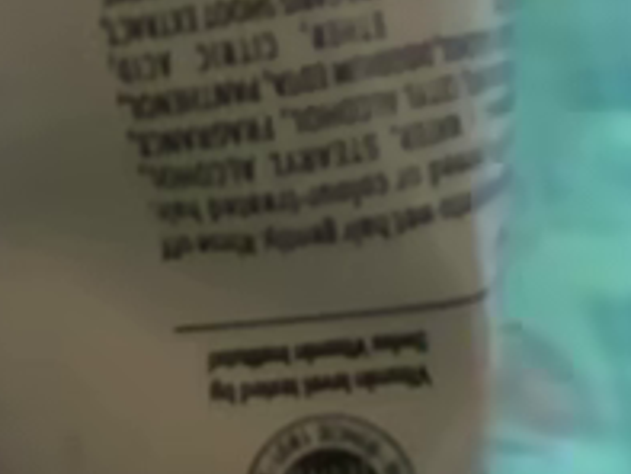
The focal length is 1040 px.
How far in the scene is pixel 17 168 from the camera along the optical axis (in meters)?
0.056

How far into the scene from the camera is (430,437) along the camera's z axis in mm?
62

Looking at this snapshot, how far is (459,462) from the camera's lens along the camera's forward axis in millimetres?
63

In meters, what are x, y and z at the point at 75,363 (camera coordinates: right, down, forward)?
(-0.013, 0.007, 0.058)

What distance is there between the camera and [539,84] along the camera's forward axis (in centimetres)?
10.8

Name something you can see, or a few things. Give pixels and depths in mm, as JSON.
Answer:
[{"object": "white tube", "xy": [171, 126], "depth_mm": 55}]

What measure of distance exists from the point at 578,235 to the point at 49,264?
7.0 centimetres

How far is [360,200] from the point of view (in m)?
0.057

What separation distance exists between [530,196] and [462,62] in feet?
0.178

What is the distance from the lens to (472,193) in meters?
0.061

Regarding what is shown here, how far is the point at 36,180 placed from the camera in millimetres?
56

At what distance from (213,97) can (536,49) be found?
0.061 meters

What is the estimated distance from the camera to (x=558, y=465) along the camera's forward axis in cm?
12.0

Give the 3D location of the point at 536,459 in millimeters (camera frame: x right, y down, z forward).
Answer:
(24, 24, 120)
